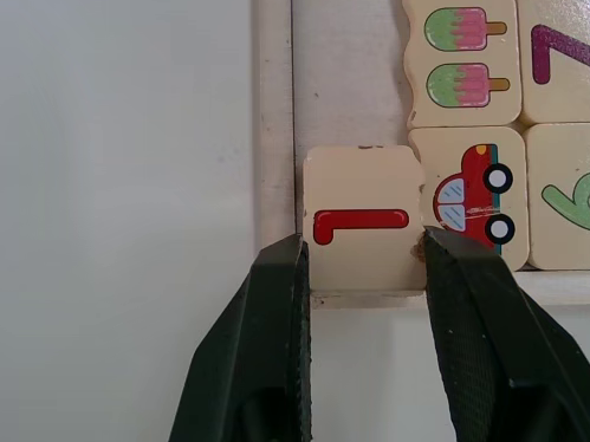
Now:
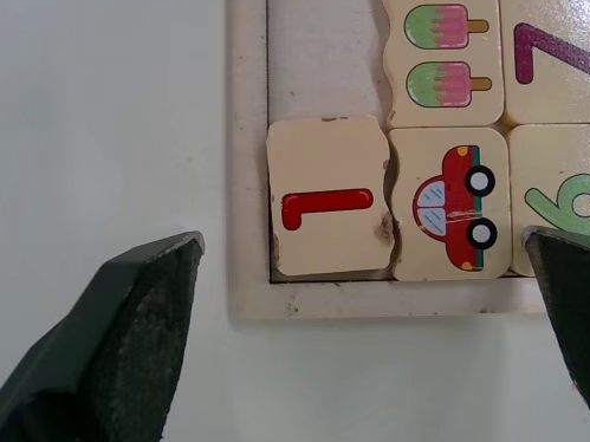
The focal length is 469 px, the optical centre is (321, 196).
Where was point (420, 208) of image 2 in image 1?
[440, 205]
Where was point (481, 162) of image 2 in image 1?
[499, 160]
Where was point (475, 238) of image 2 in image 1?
[494, 233]
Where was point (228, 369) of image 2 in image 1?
hidden
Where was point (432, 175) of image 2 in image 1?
[451, 173]
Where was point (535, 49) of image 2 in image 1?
[551, 50]
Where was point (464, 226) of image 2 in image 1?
[482, 222]
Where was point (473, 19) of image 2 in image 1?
[491, 21]
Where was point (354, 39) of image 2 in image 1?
[375, 42]
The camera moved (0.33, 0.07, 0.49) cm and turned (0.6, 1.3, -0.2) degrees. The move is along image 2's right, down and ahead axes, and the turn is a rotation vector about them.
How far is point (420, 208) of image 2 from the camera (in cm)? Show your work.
Match in image 1: (440, 205)
Lens distortion: small
With the camera's turn undone = (440, 205) rotated by (-0.6, -1.3, 0.2) degrees = (429, 210)
Parallax in x = 429 - 420 = 9 px, too small to triangulate
Estimated depth: about 10.6 cm
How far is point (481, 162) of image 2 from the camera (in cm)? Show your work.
Match in image 1: (499, 160)
Lens distortion: small
With the camera's turn undone = (499, 160) rotated by (-0.6, -1.3, 0.2) degrees = (487, 166)
Parallax in x = 487 - 481 = 6 px, too small to triangulate
Estimated depth: about 10.7 cm
